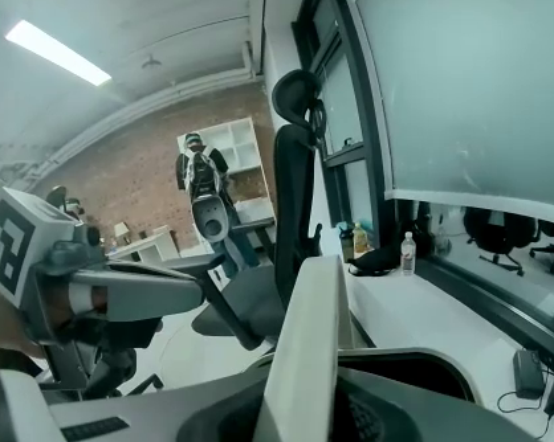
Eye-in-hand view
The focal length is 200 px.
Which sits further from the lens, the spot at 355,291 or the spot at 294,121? the spot at 355,291
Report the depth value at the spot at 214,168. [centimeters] 200 cm
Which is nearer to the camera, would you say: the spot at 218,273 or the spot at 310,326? the spot at 310,326
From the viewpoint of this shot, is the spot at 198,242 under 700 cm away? yes
